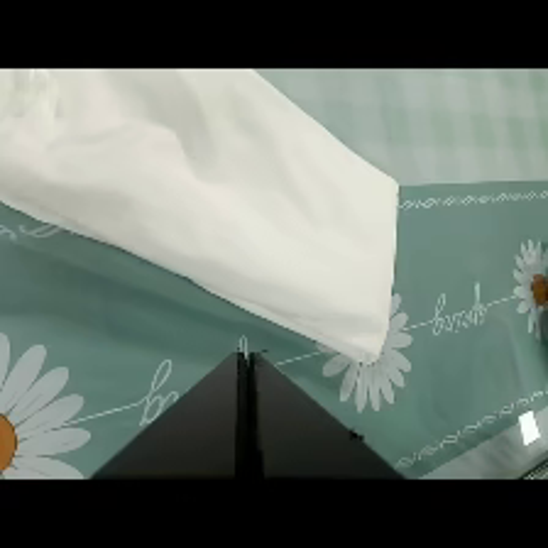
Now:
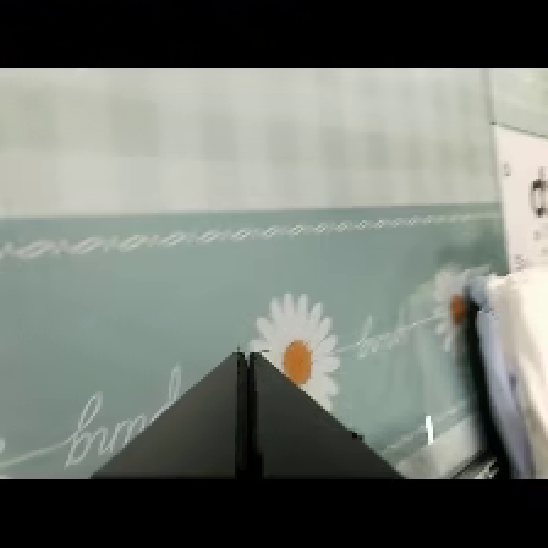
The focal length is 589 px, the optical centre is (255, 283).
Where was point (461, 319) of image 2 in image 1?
[542, 299]
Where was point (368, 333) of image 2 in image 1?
[441, 311]
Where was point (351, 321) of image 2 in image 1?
[422, 298]
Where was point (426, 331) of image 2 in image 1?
[506, 310]
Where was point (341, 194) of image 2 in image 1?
[409, 170]
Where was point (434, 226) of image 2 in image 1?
[511, 203]
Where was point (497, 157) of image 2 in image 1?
out of view
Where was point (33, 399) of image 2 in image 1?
[109, 361]
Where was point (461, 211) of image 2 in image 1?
[542, 188]
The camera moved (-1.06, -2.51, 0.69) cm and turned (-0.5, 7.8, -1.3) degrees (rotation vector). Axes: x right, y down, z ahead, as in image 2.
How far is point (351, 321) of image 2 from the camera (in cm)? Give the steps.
Same point in image 1: (422, 298)
Lens distortion: small
With the camera's turn undone = (422, 298) rotated by (0.5, -7.8, 1.3) degrees = (338, 295)
Parallax in y = 295 − 321 = -26 px
Pixels from centre = 295 − 283 = 12 px
Depth = (focal length × move down − pixels from centre × move ahead) ÷ parallax = (589 × (-2.51) − 12 × 0.69) ÷ (-26) = (-1478.39 − 8.28) ÷ (-26) = -1486.67 ÷ (-26) = 57.2 cm
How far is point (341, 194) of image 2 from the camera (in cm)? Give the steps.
Same point in image 1: (409, 170)
Lens distortion: small
With the camera's turn undone = (409, 170) rotated by (0.5, -7.8, 1.3) degrees = (328, 170)
Parallax in y = 170 − 194 = -24 px
Pixels from centre = 170 − 283 = -113 px
Depth = (focal length × move down − pixels from centre × move ahead) ÷ parallax = (589 × (-2.51) − (-113) × 0.69) ÷ (-24) = (-1478.39 − (-77.97)) ÷ (-24) = -1400.42 ÷ (-24) = 58.4 cm
